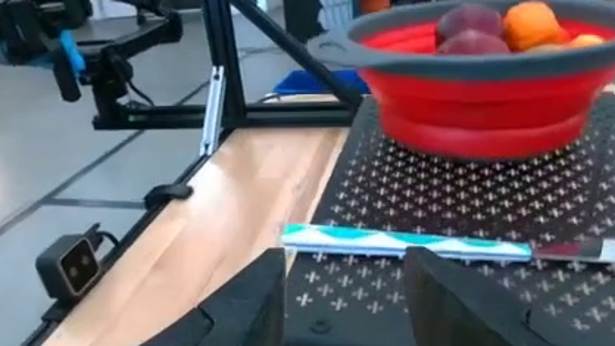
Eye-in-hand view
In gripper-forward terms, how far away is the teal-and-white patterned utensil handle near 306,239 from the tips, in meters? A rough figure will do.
0.12 m
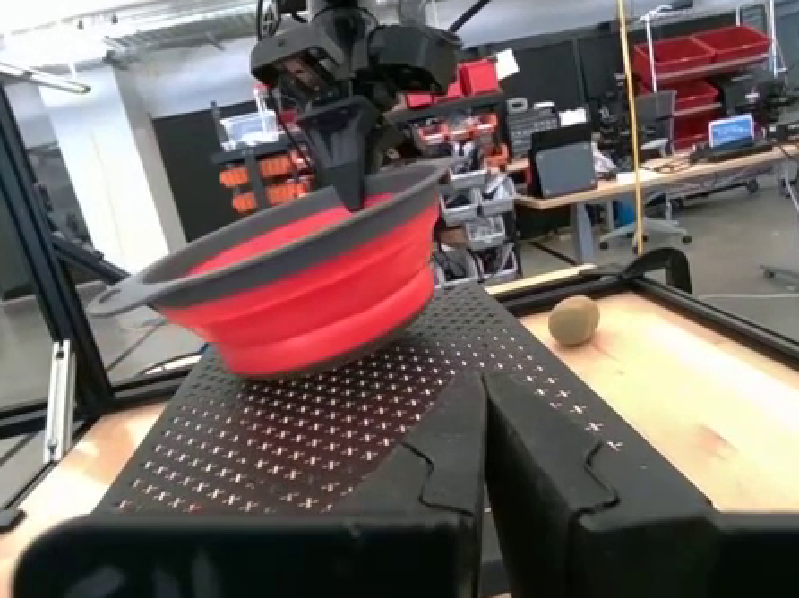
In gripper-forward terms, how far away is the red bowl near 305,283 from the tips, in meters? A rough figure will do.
0.16 m
